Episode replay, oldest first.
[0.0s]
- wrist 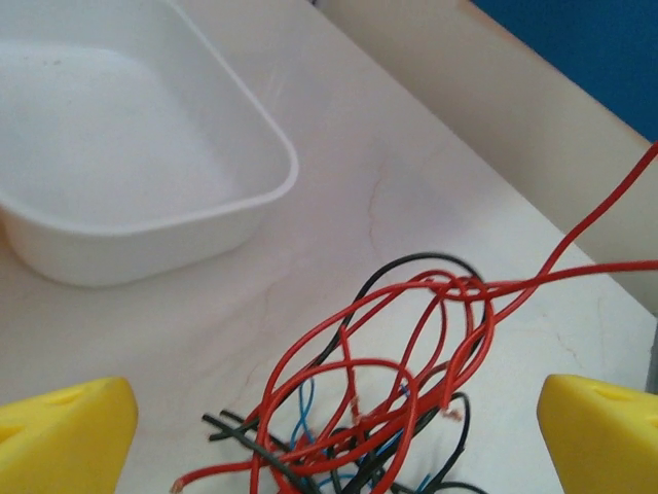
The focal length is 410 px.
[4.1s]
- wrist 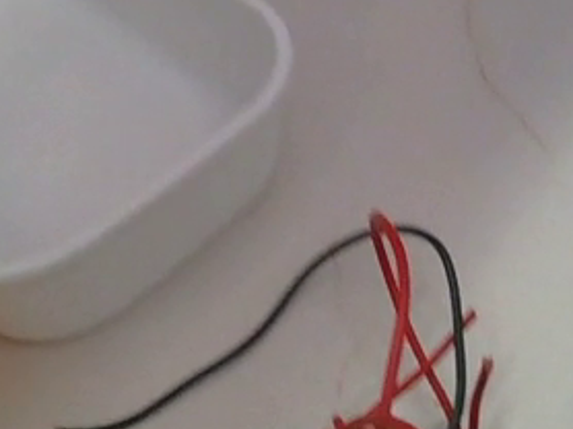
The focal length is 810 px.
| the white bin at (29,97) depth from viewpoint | 38.5 cm. |
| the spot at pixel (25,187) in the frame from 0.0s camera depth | 23.1 cm. |
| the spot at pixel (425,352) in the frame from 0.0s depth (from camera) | 29.0 cm. |
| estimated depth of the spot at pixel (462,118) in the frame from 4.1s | 36.0 cm. |
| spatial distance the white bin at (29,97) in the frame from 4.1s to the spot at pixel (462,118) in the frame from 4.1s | 20.3 cm. |
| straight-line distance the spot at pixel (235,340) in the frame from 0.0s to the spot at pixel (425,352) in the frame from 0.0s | 13.8 cm. |
